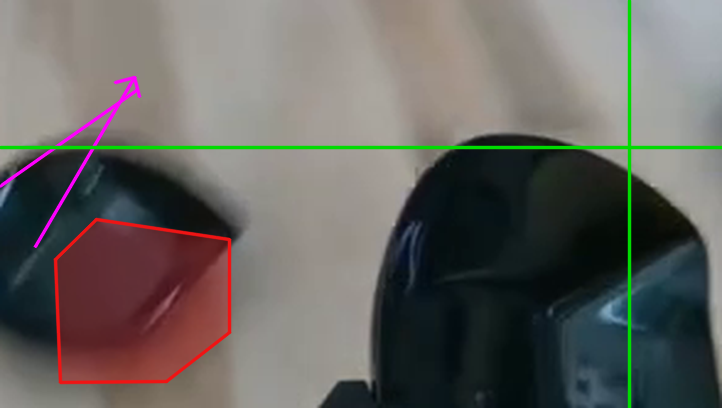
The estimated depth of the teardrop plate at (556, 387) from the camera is 12.7 cm.
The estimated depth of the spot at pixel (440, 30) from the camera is 35.5 cm.
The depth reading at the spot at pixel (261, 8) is 36.3 cm.
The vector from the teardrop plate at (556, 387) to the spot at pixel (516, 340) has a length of 1.0 cm.
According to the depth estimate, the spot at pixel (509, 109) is 32.7 cm from the camera.
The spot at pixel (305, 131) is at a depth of 31.8 cm.
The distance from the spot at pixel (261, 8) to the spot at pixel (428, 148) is 10.8 cm.
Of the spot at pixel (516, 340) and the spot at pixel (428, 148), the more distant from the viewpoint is the spot at pixel (428, 148).
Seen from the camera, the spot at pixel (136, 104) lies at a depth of 32.9 cm.
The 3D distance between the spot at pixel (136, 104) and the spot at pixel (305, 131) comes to 7.3 cm.
